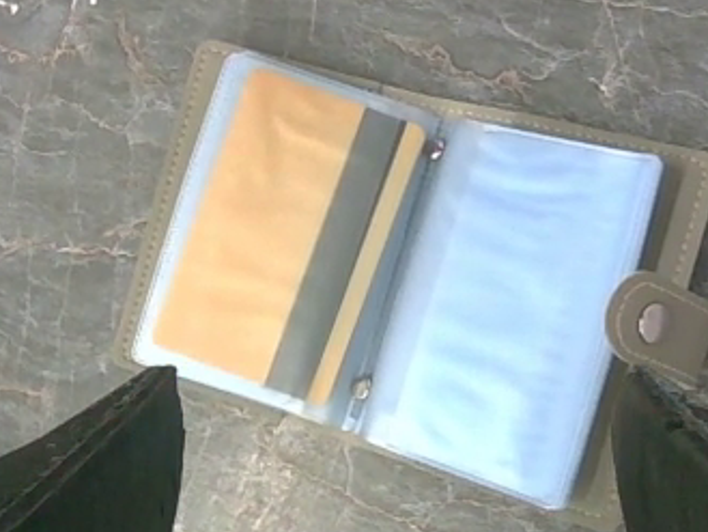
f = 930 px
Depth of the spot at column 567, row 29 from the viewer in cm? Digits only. 26.9
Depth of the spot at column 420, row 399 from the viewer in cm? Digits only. 25.3
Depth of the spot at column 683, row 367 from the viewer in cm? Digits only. 22.0
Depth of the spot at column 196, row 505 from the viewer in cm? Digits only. 28.5
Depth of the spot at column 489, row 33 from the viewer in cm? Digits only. 27.6
